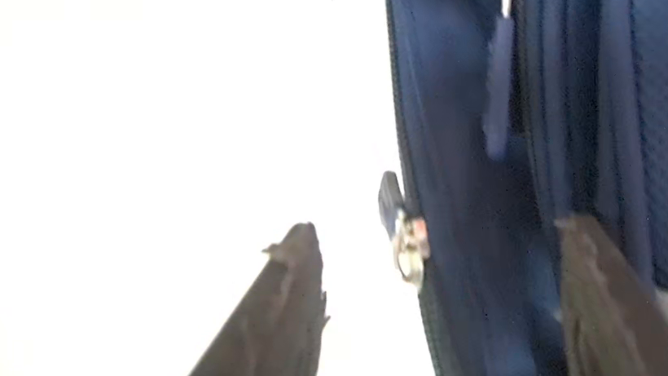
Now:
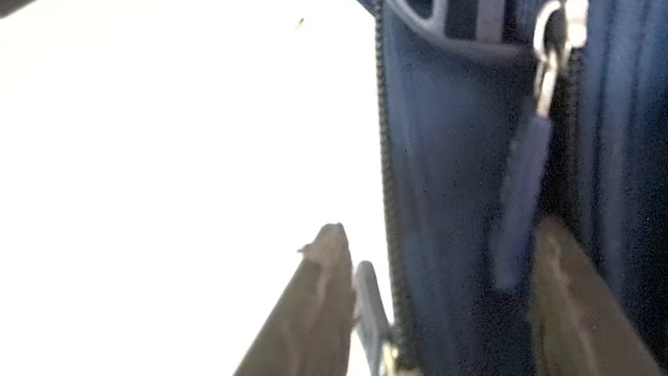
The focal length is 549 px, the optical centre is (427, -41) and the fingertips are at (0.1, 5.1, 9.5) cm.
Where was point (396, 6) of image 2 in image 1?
out of view
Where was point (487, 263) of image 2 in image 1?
[481, 137]
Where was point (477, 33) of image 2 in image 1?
out of view
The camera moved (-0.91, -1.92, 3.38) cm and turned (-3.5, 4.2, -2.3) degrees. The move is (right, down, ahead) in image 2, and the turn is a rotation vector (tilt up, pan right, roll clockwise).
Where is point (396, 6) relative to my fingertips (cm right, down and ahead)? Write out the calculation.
Match in image 1: out of view, so can't triangulate
Depth ≈ 10.1 cm
Right of the camera = (x − centre x) × depth / focal length = (396 − 427) × 10.1 / 549 = -0.6 cm
Down from the camera = (y − centre y) × depth / focal length = (6 − (-41)) × 10.1 / 549 = 0.9 cm
Offset = (right, down, depth) − fingertips = (-0.6, 0.9, 10.1) − (0.1, 5.1, 9.5) = (-0.7, -4.2, 0.6) cm
Between the fingers? no
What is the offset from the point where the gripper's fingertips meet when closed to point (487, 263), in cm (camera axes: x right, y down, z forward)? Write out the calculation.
Match in image 1: (481, 137)
Lens distortion: small
Corrected for the turn = (481, 137) rotated by (3.5, -4.2, 2.3) degrees = (434, 101)
Shift in y = 101 − 263 = -162 px
Pixels from centre = 101 − (-41) = 142 px
Depth = (focal length × move down − pixels from centre × move ahead) / shift = (549 × (-1.92) − 142 × 3.38) / (-162) = (-1054.08 − 479.96) / (-162) = -1534.04 / (-162) = 9.5 cm
Right of the camera ≈ 1.0 cm
Down from the camera ≈ 4.9 cm
Offset = (right, down, depth) − fingertips = (1.0, 4.9, 9.5) − (0.1, 5.1, 9.5) = (0.9, -0.2, 0.0) cm
Between the fingers? yes
